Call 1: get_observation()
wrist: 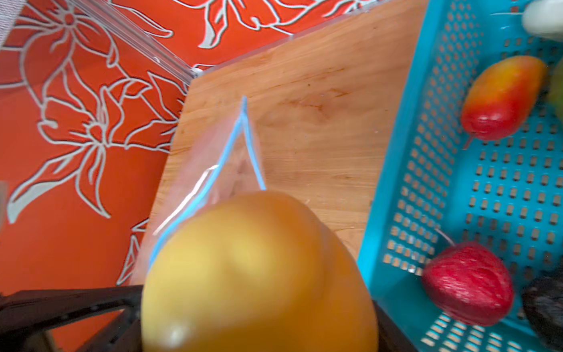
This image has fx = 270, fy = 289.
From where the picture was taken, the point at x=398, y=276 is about 9.3 in away.
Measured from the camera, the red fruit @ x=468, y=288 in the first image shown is 8.4 in away.
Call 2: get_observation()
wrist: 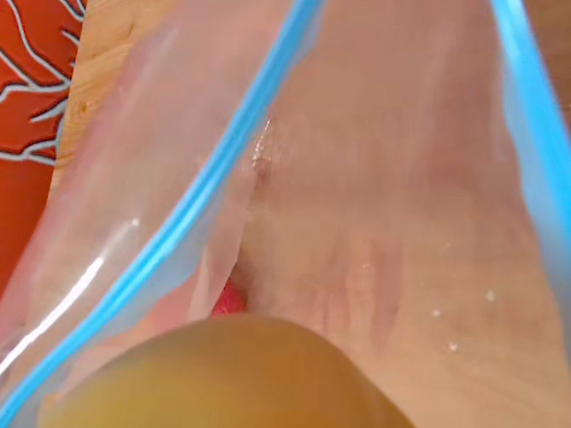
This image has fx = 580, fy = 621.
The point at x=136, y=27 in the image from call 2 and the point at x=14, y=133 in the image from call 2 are 7.1 in apart.
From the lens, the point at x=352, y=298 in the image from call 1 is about 2.8 in away.
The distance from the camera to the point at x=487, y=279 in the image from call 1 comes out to 8.4 in.
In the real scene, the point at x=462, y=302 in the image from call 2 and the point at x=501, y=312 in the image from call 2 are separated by 0.8 in, point to point.
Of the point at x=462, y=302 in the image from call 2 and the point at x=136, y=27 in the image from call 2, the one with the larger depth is the point at x=136, y=27 in the image from call 2.
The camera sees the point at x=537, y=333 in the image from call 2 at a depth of 10.4 in.
